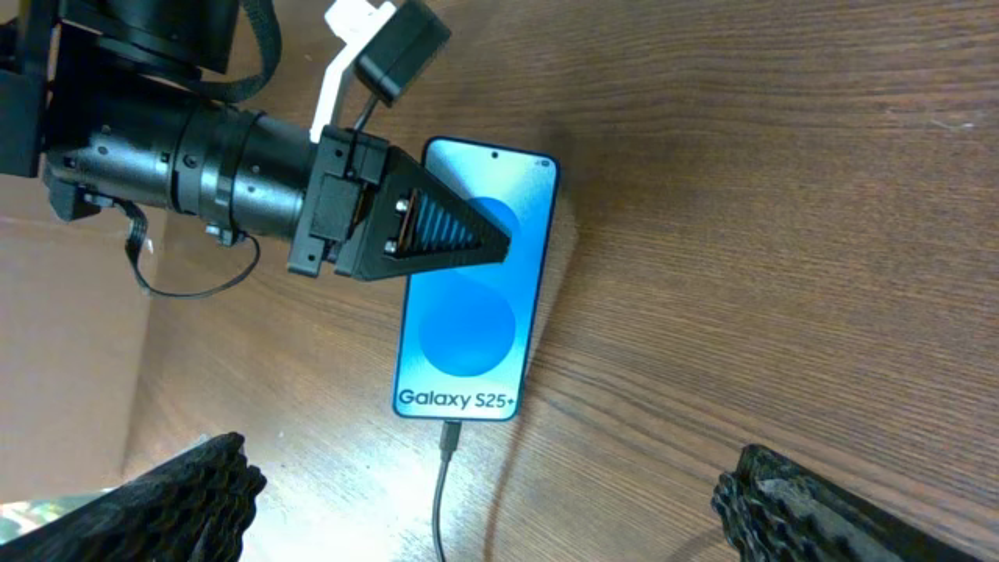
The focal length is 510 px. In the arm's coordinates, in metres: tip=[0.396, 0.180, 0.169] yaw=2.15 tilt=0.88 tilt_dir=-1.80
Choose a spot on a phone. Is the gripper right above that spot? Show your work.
Phone: pixel (470, 309)
Going straight down, the gripper lands at: (747, 407)
Gap right in the image ≈ -0.130 m
Gap up in the image ≈ 0.049 m
Image right, in the arm's axes = (cos(yaw), sin(yaw)) = (cos(2.15), sin(2.15)) = (-0.547, 0.837)
Image up, in the arm's axes = (-sin(yaw), cos(yaw)) = (-0.837, -0.547)
Move = gap right * image right + gap up * image up = -0.130 * (-0.547, 0.837) + 0.049 * (-0.837, -0.547) = (0.030, -0.136) m
New position = tip + move = (0.396, 0.180) + (0.030, -0.136) = (0.426, 0.044) m
Distance to move = sqrt(0.030^2 + (-0.136)^2) = 0.139 m
Lined up (within 0.02 m)? 0.139 >= 0.02, so no
